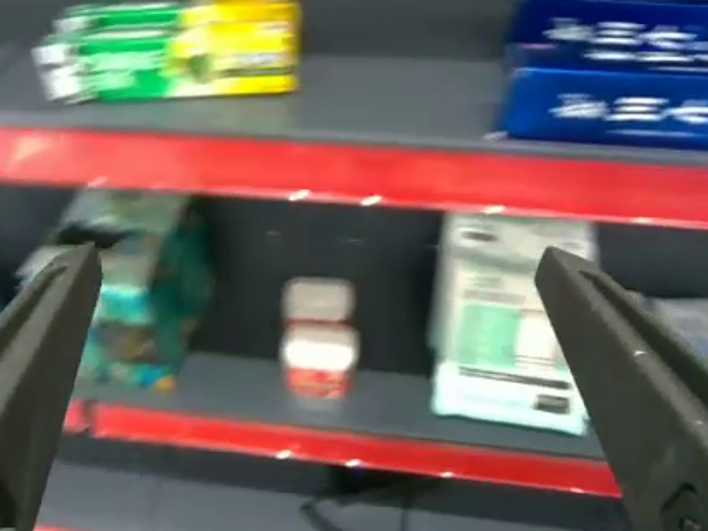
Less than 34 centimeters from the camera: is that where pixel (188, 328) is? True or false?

False.

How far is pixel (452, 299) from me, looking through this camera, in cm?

Maybe 69.6 centimeters.

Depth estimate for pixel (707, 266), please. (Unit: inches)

It's 32.6 inches away.

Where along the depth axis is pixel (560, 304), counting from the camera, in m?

Looks like 0.125 meters.

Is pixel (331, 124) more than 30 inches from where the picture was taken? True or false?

False.

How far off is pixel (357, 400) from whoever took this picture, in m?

Pixel (357, 400) sits about 0.697 meters away.

